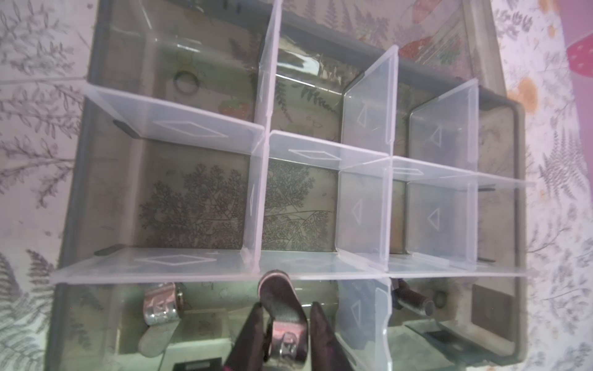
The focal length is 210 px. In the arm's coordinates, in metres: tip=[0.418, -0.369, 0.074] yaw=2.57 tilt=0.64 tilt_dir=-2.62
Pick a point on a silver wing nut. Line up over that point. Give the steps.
Silver wing nut: at (282, 321)
Where the gripper would land: (290, 309)
Error right in the image ≈ -0.005 m
Error up in the image ≈ -0.001 m
Image right, in the arm's axes = (cos(yaw), sin(yaw)) = (cos(2.57), sin(2.57)) = (-0.841, 0.541)
Image up, in the arm's axes = (-sin(yaw), cos(yaw)) = (-0.541, -0.841)
Move = error right · image right + error up · image up = -0.005 · (-0.841, 0.541) + (-0.001) · (-0.541, -0.841) = (0.005, -0.002) m
Goal = tip + move = (0.418, -0.369) + (0.005, -0.002) = (0.423, -0.371) m
Distance to move = √(0.005² + (-0.002)²) = 0.005 m
Lined up before moving (within 0.02 m)? 0.005 < 0.02, so yes
